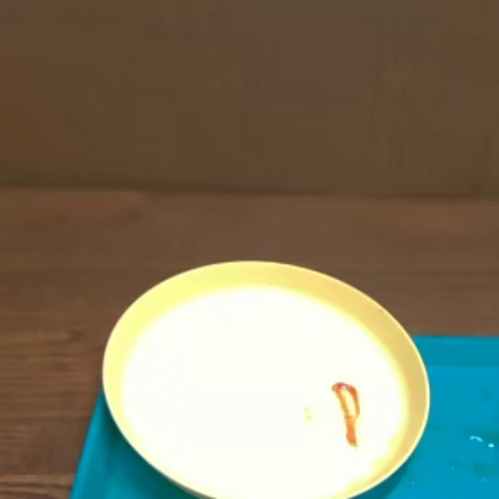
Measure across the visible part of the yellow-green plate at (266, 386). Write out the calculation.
Real size: about 18.2 cm
Edges: (103, 385), (428, 385)
Size in the image = 428 - 103 = 325 px
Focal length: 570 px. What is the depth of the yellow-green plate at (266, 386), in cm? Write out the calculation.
Distance = focal length * real size / size in the image = 570 * 18.2 / 325 = 31.9 cm
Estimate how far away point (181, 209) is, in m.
0.574
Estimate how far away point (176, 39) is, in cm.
53.4
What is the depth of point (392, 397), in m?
0.332
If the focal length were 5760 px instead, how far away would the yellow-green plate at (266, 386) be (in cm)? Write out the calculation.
Distance = focal length * real size / size in the image = 5760 * 18.2 / 325 = 322.6 cm
